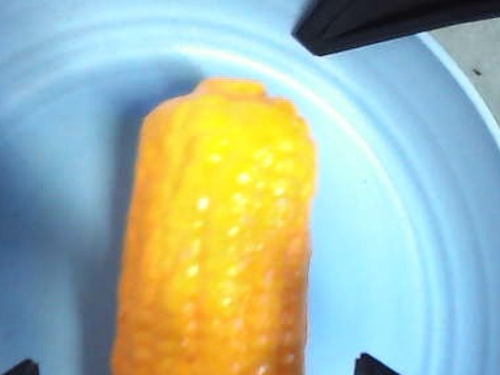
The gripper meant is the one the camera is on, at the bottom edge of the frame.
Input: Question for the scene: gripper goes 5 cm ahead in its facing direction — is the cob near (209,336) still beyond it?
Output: nope
